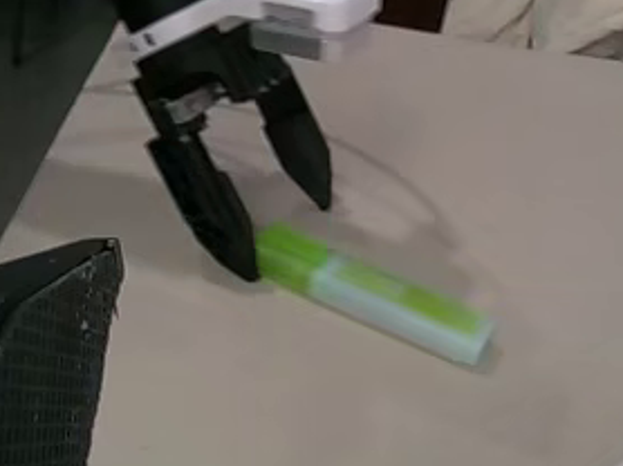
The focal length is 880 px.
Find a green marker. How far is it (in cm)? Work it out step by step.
Pixel: (379, 301)
Edges: (256, 244), (486, 345)
Apparent span = √((486 − 256)² + (345 − 244)²) = 251 px
Physical span ≈ 10.9 cm
Distance = focal length × physical span ÷ apparent span = 880 × 10.9 ÷ 251 = 38.2 cm
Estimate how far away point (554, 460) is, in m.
0.327
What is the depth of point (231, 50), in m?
0.355
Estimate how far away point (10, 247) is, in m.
0.368
